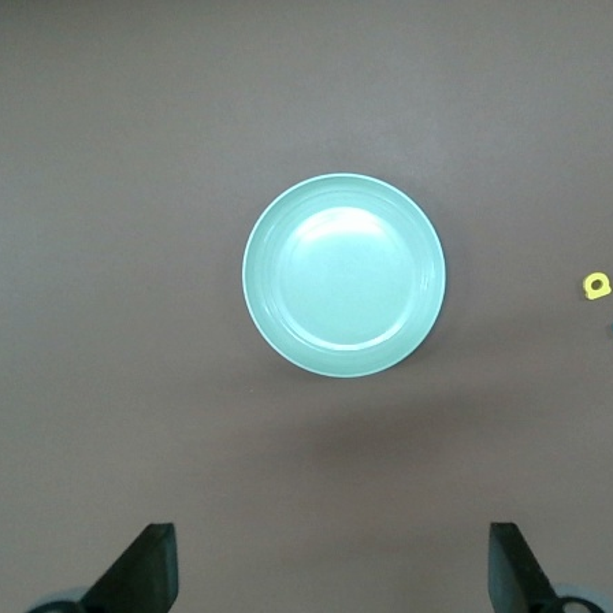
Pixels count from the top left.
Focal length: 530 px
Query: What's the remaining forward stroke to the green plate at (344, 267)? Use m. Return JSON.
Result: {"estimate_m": 0.380}
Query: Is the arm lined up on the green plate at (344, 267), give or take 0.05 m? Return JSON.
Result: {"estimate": false}
